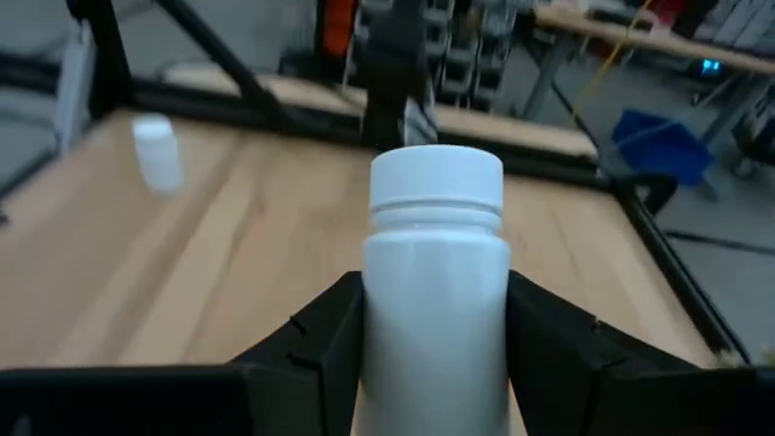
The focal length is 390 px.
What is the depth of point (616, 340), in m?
0.065
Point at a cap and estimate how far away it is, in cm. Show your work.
Location: (424, 173)
Opposite edges: (371, 177), (503, 179)
Span in the image = √((503 − 371)² + (179 − 177)²) = 132 px
Real span ≈ 3.2 cm
Depth = focal length × real span / span in the image = 390 × 3.2 / 132 = 9.5 cm
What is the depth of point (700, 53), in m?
1.910
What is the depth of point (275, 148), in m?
0.514
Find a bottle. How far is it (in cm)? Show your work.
Location: (437, 254)
Opposite edges: (366, 290), (505, 291)
Span in the image = √((505 − 366)² + (291 − 290)²) = 139 px
Real span ≈ 3.2 cm
Depth = focal length × real span / span in the image = 390 × 3.2 / 139 = 9.0 cm
